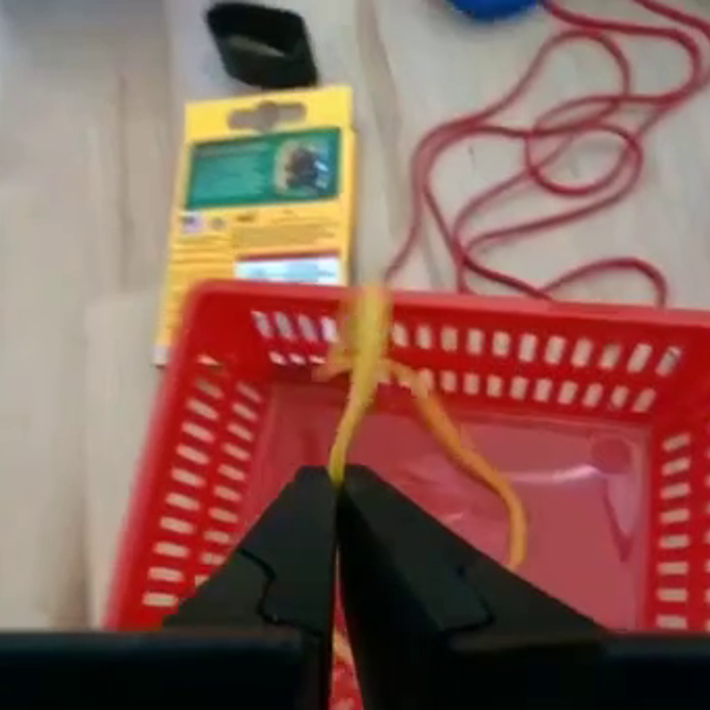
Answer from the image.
Q: Compared to the red basket at column 619, row 401, is the green label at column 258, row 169 more to the left or to the right in this photo?
A: Left.
Q: In the image, is the red basket at column 619, row 401 down or up with respect to the green label?
A: Down.
